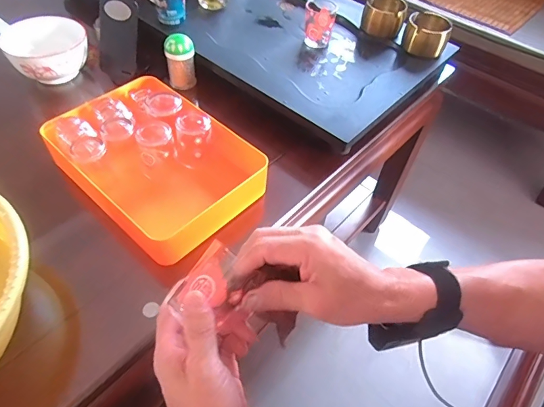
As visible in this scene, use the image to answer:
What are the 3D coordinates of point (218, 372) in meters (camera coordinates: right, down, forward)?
(-0.039, 0.123, 0.298)

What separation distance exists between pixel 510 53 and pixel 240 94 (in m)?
0.864

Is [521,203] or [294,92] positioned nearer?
[294,92]

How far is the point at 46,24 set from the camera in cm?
70.9

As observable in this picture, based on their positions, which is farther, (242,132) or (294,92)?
(242,132)

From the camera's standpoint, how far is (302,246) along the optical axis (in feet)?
1.045

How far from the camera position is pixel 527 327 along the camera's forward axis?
1.185ft

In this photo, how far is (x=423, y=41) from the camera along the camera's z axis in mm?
701

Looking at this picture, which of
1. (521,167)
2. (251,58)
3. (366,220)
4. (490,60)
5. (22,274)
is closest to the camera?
(22,274)

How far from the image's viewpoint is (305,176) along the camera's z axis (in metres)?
0.706

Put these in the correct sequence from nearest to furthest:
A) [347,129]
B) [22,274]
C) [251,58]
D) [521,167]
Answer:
[22,274]
[347,129]
[251,58]
[521,167]

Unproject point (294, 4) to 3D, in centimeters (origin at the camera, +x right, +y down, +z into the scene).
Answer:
(4.6, -41.5, 85.7)

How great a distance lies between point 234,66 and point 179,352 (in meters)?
0.501

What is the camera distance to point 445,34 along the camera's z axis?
0.702 meters

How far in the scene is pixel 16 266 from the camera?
0.390 meters

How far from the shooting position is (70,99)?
73.8 cm

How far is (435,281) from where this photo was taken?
13.75 inches

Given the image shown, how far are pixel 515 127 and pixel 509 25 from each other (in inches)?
16.62

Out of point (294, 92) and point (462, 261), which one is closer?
point (294, 92)

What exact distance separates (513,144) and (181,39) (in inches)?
51.57

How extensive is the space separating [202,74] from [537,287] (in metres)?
0.599

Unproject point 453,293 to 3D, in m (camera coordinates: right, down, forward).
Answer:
(0.153, 0.076, 0.345)

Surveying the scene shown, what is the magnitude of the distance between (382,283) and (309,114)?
1.149ft
